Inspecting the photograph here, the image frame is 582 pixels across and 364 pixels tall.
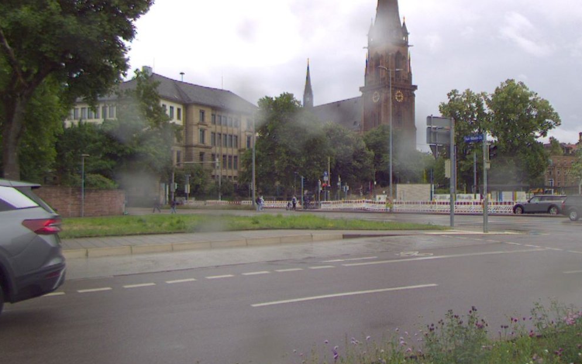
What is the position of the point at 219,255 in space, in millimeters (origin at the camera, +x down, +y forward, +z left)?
(1554, 12829, 1563)

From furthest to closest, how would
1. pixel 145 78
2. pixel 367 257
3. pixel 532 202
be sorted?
pixel 145 78 → pixel 532 202 → pixel 367 257

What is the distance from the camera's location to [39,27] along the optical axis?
19.2 meters

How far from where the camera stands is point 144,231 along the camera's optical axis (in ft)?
53.9

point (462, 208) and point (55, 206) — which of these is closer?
point (55, 206)

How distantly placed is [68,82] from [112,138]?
39.2 m

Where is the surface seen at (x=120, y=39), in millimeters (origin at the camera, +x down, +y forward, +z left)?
(-4480, 19183, 5527)

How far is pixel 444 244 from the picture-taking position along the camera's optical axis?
44.4ft

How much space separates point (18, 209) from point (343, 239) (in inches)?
392

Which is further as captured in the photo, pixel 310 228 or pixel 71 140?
pixel 71 140

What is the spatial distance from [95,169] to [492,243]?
2098 inches

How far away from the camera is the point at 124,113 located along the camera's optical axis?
190 feet

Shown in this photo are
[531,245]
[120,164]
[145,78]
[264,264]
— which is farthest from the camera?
[145,78]

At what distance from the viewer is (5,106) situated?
66.9 ft

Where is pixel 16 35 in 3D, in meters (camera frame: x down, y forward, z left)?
(-4.83, 20.38, 9.37)

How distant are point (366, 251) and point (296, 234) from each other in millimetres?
3927

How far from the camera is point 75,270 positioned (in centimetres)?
651

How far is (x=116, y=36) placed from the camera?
63.4 feet

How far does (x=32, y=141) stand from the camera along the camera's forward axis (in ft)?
139

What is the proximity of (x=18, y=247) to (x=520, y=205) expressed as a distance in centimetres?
3943

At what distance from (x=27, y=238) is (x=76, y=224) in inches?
20.5

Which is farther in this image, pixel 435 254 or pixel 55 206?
pixel 435 254

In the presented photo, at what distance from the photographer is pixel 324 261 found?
11277 millimetres
